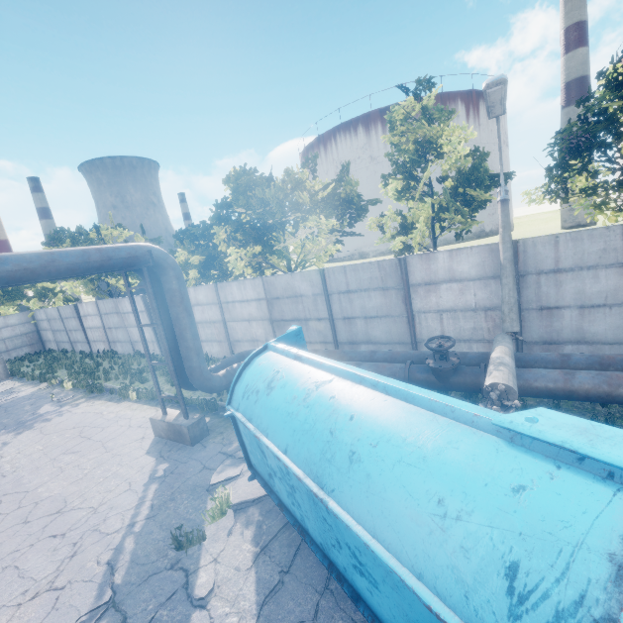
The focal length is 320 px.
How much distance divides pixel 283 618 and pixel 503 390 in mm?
4452

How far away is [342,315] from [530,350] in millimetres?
5719

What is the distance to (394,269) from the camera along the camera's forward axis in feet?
32.7

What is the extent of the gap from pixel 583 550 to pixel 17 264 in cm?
818

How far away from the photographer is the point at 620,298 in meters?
7.51

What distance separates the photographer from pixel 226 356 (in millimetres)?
15516

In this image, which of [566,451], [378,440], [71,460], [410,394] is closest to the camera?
[566,451]

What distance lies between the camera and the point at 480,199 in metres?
12.9

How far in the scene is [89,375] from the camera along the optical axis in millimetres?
16072

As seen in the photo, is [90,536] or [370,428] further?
[90,536]

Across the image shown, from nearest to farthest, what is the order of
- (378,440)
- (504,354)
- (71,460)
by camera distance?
(378,440) < (504,354) < (71,460)

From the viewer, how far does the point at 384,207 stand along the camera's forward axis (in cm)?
7087

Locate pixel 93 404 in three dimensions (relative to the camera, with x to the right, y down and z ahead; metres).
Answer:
(-8.76, 3.74, 12.80)

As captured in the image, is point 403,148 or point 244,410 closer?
point 244,410

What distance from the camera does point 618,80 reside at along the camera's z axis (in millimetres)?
10211

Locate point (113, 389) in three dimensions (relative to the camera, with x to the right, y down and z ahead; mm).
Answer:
(-8497, 3354, 13661)

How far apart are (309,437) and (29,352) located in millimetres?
33299

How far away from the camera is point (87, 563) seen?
5.32 meters

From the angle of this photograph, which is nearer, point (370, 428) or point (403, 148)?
point (370, 428)

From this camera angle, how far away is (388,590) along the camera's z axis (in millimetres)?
2776

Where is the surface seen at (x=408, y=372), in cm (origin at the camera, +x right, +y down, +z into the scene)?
(232, 146, 756)

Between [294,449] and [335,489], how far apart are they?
2.75ft

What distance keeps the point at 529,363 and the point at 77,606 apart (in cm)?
913
